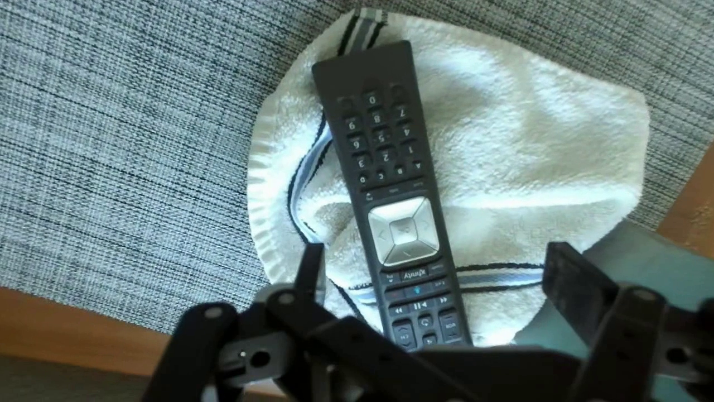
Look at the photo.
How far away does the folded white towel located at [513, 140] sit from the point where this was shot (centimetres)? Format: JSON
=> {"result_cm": 21.9}
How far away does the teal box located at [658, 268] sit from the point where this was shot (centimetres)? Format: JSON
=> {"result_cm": 21.1}
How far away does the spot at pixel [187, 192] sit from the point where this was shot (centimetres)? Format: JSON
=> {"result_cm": 24.6}
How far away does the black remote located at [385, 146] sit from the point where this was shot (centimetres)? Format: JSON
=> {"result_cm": 20.7}
